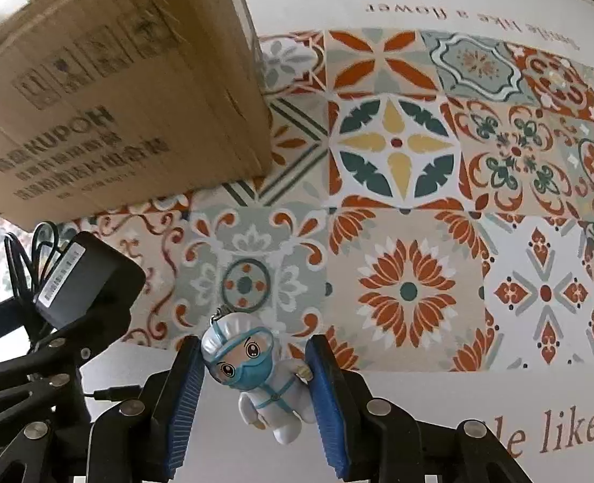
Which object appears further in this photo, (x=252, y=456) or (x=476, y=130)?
(x=476, y=130)

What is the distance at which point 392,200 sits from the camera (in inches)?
7.60

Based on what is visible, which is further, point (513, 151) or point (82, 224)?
point (82, 224)

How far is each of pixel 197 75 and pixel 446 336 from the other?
17.5 centimetres

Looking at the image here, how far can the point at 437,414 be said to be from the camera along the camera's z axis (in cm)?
14.3

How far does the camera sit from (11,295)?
8.51 inches

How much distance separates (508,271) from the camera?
0.165 m

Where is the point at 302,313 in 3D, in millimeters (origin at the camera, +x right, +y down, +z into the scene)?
(3, 39, 175)

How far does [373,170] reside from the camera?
203 millimetres

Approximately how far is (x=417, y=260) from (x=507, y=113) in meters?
0.151

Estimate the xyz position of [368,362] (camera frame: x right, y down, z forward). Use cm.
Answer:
(3.8, 6.1, 16.0)

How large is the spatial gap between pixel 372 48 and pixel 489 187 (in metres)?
0.159

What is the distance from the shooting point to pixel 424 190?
0.631ft

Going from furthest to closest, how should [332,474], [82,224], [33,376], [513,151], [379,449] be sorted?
[82,224] > [513,151] > [332,474] > [33,376] > [379,449]

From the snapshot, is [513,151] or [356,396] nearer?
[356,396]

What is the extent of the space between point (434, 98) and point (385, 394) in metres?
0.206

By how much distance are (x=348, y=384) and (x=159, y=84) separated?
14.1 centimetres

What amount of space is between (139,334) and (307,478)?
5.18 inches

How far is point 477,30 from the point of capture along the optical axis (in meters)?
0.251

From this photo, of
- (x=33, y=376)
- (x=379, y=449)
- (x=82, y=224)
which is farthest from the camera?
(x=82, y=224)

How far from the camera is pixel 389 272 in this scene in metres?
0.177

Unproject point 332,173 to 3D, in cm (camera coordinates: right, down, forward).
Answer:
(2.3, -4.3, 20.6)

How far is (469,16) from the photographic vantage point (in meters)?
0.263
